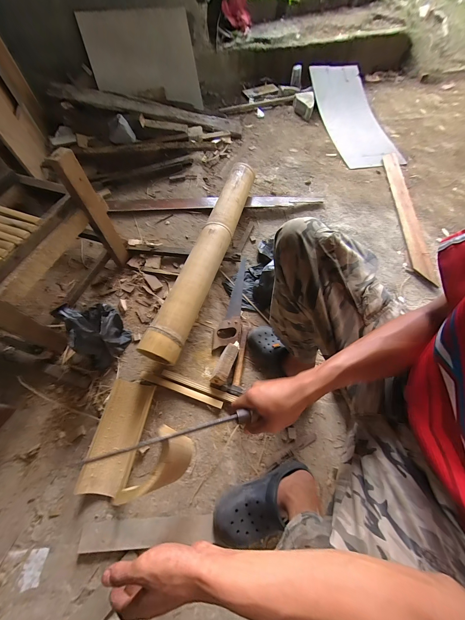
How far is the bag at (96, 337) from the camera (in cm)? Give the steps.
Edge pixels: (65, 305), (103, 372)
Physical size ≈ 22.5 cm
Apparent size = √((103 - 65)² + (372 - 305)²) = 77 px
Focal length ≈ 230 px
Depth = focal length × physical size / apparent size = 230 × 22.5 / 77 = 67.2 cm
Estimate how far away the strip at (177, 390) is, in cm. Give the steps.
Edge pixels: (141, 375), (222, 405)
Physical size ≈ 26.9 cm
Apparent size = √((222 - 141)² + (405 - 375)²) = 86 px
Depth = focal length × physical size / apparent size = 230 × 26.9 / 86 = 71.9 cm
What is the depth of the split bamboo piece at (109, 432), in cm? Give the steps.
Edge pixels: (136, 382), (97, 495)
Physical size ≈ 33.5 cm
Apparent size = √((136 - 97)² + (495 - 382)²) = 120 px
Depth = focal length × physical size / apparent size = 230 × 33.5 / 120 = 64.2 cm
